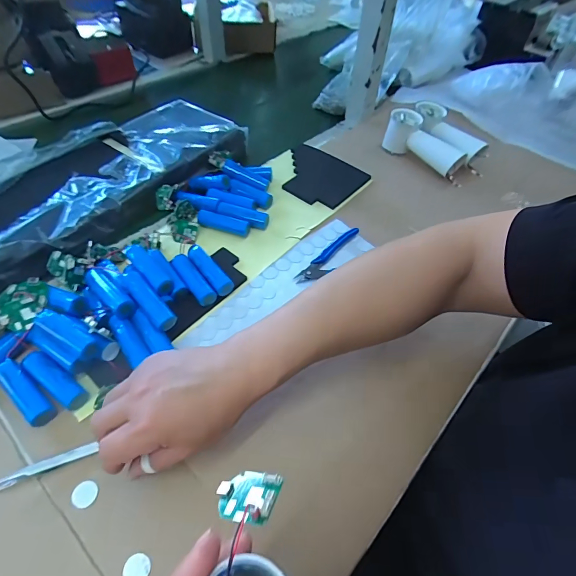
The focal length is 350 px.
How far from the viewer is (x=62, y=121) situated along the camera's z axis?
69.2 cm

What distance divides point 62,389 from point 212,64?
845mm

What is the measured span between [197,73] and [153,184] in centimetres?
53.8

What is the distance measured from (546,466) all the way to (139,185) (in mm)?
541

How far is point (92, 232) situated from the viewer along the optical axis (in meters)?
0.469

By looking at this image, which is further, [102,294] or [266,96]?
[266,96]

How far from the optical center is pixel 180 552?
0.275 meters

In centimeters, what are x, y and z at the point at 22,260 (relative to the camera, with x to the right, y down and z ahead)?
(-31.4, -3.3, 41.9)

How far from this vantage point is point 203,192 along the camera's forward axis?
54.6 centimetres

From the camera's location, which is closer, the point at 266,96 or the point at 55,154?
the point at 55,154

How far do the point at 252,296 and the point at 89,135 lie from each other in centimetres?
41.4

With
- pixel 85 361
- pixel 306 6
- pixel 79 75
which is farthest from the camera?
pixel 306 6

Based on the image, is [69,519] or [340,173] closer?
[69,519]

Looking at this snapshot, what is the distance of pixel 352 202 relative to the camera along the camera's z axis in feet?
1.887

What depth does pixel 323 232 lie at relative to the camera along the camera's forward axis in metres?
0.504

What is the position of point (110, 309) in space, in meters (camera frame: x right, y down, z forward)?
(-0.185, 0.022, 0.369)

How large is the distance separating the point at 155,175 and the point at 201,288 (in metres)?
0.223

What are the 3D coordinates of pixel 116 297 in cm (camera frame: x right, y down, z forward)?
(-18.1, 1.0, 37.4)

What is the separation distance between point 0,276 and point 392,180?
563mm

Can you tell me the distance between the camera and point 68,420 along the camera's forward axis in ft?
1.093

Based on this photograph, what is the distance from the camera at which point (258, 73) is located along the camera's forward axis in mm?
951

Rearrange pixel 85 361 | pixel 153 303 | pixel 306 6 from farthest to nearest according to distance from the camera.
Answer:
1. pixel 306 6
2. pixel 153 303
3. pixel 85 361

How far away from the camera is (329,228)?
509 mm
